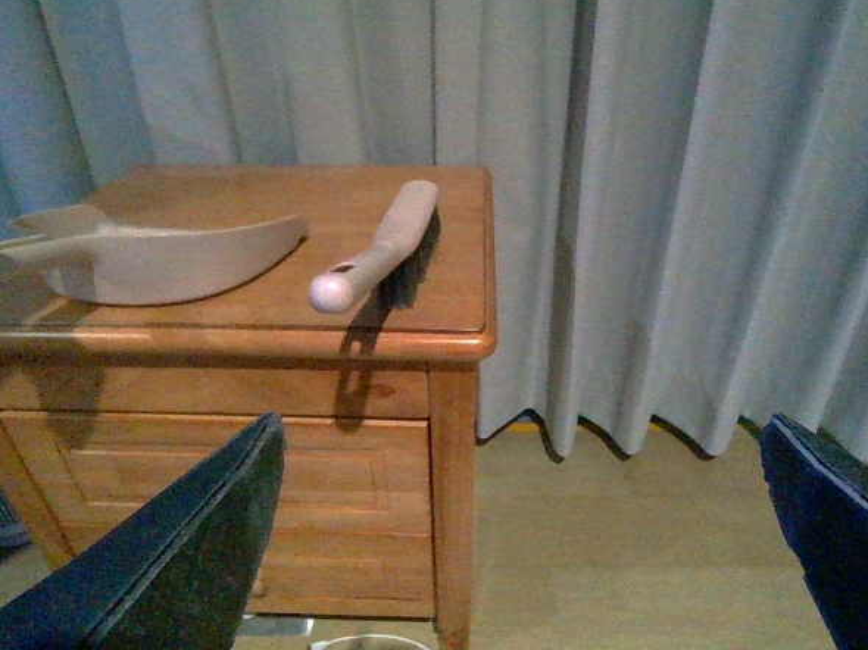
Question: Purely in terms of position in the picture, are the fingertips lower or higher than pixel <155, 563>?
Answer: higher

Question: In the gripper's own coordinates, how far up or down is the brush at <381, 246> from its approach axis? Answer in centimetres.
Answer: 10.1 cm down

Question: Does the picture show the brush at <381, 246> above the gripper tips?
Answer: yes

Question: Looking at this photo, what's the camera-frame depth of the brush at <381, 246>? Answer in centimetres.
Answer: 41.1 cm

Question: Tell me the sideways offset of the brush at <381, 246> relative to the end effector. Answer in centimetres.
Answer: 7.1 cm to the left

